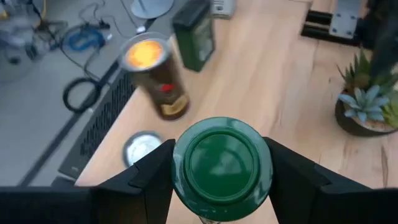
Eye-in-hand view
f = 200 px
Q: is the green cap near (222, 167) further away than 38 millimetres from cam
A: Yes
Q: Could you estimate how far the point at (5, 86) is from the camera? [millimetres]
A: About 1580 millimetres from the camera.
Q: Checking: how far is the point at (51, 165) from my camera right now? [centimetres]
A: Close to 122.8 centimetres.
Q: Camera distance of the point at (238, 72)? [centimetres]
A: 28.8 centimetres or so.
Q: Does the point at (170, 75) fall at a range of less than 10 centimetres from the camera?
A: No
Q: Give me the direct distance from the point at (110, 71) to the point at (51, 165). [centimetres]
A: roughly 74.2 centimetres
